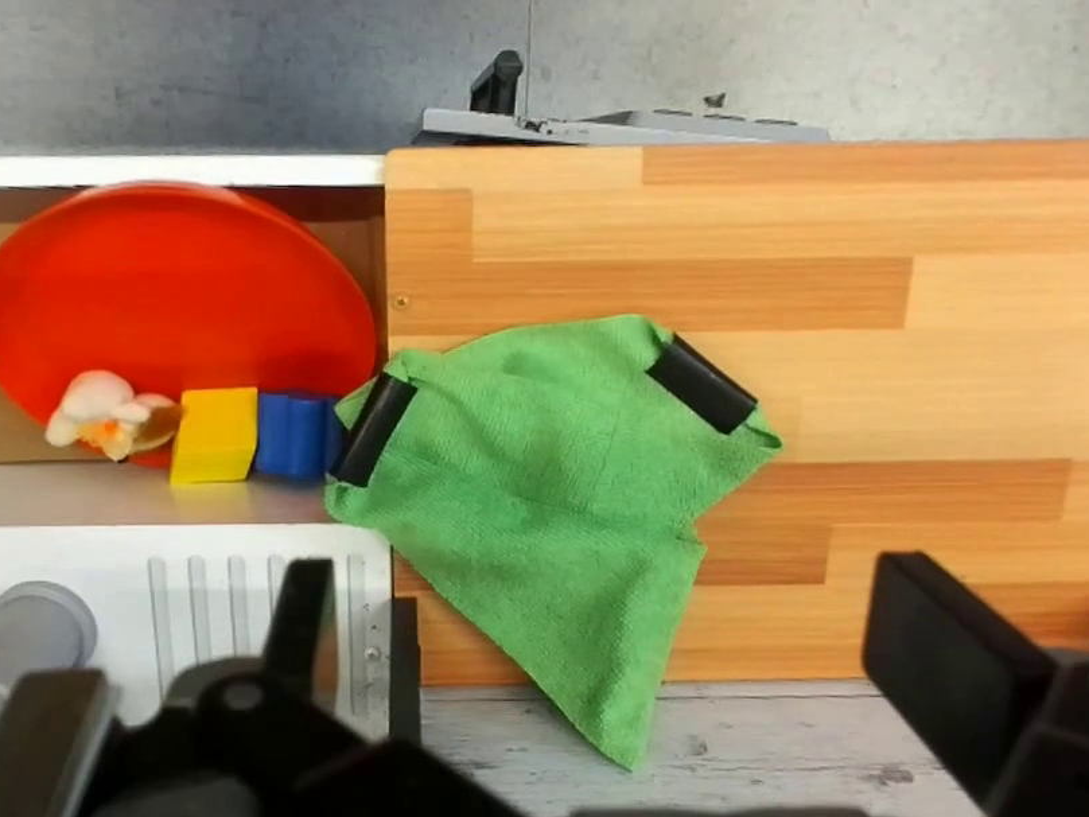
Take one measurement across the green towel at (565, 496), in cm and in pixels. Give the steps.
True span ≈ 16.2 cm
Opposite edges: (461, 614), (695, 350)
Span in the image = √((695 − 461)² + (614 − 350)²) = 353 px
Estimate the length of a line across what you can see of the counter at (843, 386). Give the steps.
True span ≈ 26.7 cm
Opposite edges: (840, 145), (847, 676)
Span in the image = √((847 − 840)² + (676 − 145)²) = 531 px
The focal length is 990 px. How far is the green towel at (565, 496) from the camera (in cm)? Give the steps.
Depth = focal length × true span / span in the image = 990 × 16.2 / 353 = 45.4 cm
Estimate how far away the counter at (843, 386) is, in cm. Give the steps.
Depth = focal length × true span / span in the image = 990 × 26.7 / 531 = 49.8 cm
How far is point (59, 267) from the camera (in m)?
0.478
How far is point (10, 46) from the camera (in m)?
0.944
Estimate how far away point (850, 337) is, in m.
0.465
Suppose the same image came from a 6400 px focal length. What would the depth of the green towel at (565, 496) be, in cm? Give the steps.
Depth = focal length × true span / span in the image = 6400 × 16.2 / 353 = 293.7 cm
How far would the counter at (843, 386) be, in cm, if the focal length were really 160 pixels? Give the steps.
Depth = focal length × true span / span in the image = 160 × 26.7 / 531 = 8.0 cm
